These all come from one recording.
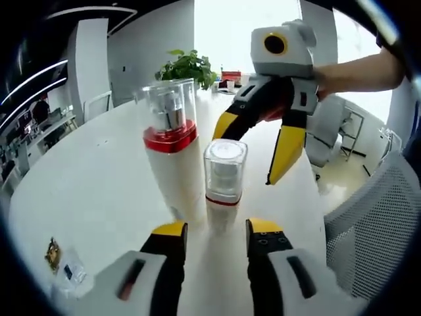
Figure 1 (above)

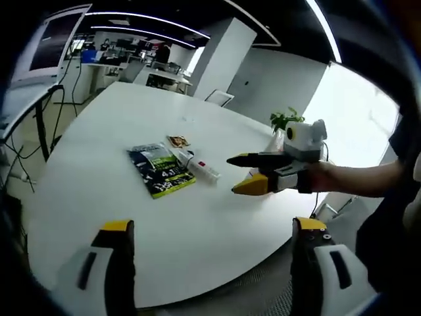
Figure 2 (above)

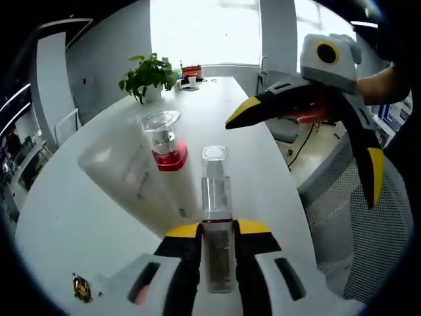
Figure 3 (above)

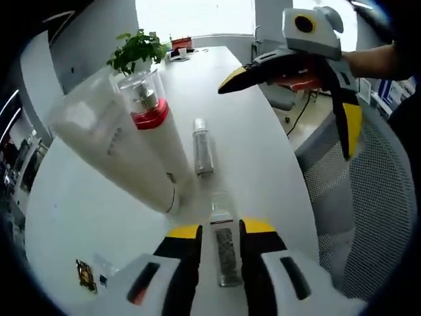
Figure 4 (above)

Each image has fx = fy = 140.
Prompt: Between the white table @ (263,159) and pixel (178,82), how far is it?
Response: 45.8 cm.

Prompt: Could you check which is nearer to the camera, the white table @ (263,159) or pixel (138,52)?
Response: The white table @ (263,159).

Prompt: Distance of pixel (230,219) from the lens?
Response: 16.9 cm.

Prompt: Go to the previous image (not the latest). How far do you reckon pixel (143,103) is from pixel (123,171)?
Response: 87.5 cm.

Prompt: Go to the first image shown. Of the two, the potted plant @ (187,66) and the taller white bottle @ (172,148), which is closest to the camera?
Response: The taller white bottle.

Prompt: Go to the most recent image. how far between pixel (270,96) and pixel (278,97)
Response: 8.5 cm.

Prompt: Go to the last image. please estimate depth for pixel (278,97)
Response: 106.4 cm.

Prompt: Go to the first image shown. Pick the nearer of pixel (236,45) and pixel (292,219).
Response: Pixel (292,219).

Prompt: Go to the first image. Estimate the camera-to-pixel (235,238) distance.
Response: 15.2 cm.

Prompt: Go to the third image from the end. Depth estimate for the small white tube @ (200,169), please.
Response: 33.0 cm.

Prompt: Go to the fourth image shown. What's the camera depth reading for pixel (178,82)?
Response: 48.9 cm.

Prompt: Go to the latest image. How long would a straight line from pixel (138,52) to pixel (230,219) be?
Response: 86.5 cm.

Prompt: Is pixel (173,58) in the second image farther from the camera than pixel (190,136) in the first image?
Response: Yes.

